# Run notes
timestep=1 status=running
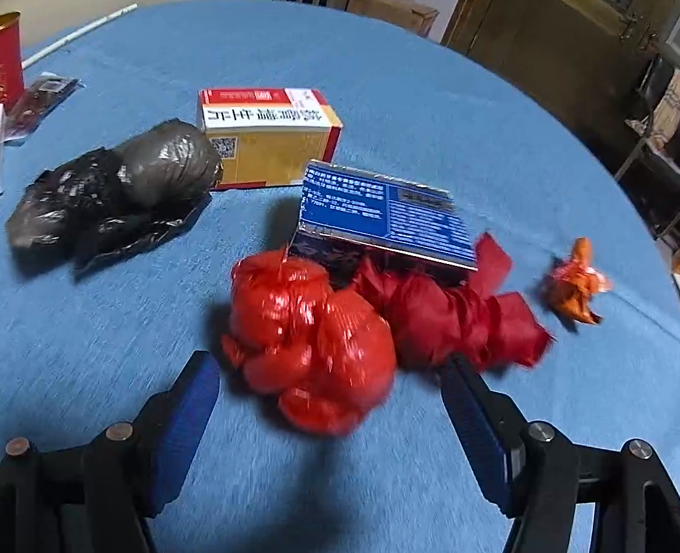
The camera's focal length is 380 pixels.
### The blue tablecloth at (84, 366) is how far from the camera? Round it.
14 centimetres

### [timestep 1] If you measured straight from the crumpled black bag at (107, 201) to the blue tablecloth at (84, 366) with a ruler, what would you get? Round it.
8 centimetres

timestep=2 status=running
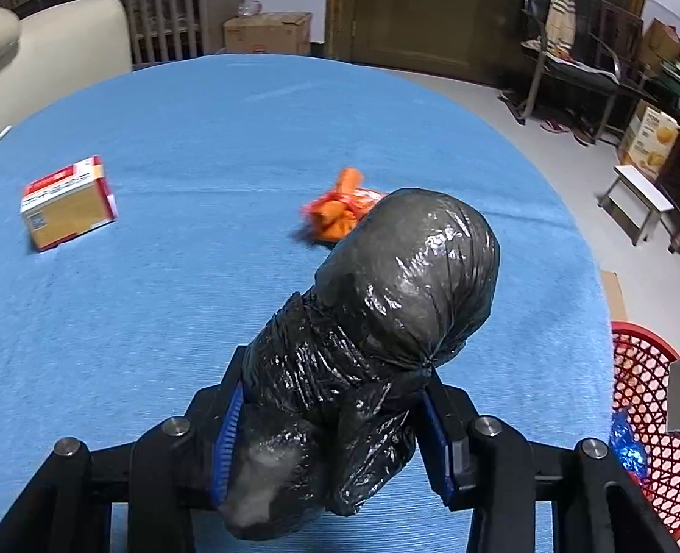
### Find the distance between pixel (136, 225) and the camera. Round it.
28 centimetres

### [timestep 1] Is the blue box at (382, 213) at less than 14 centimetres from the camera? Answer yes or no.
no

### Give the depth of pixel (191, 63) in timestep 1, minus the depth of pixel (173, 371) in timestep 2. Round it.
10 centimetres

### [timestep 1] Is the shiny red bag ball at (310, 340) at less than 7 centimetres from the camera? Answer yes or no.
no

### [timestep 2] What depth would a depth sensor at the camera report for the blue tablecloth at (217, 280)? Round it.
25 centimetres

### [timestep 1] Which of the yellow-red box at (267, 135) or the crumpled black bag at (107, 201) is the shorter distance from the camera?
the crumpled black bag

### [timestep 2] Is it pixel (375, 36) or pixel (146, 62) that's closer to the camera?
pixel (146, 62)

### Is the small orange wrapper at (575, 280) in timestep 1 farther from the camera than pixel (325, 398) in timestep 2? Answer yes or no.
yes

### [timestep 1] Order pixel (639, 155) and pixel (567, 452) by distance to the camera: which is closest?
pixel (567, 452)

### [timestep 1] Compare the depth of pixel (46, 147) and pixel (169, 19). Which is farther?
pixel (169, 19)

